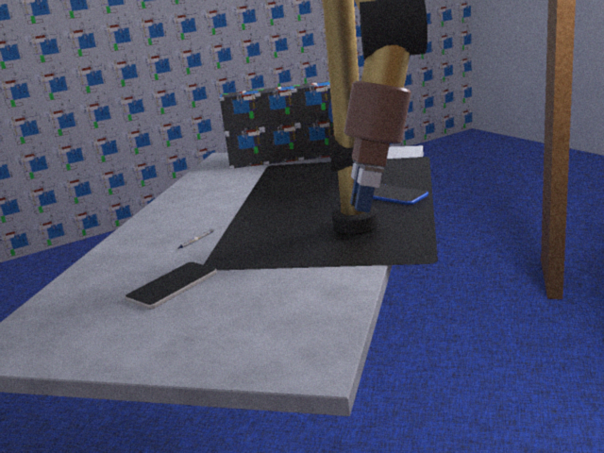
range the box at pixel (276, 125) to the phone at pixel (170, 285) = 0.76 metres
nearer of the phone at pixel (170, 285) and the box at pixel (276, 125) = the phone
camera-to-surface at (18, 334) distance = 1.11 metres
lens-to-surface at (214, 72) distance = 4.29 metres
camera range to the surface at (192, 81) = 4.23 metres
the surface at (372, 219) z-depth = 1.35 metres
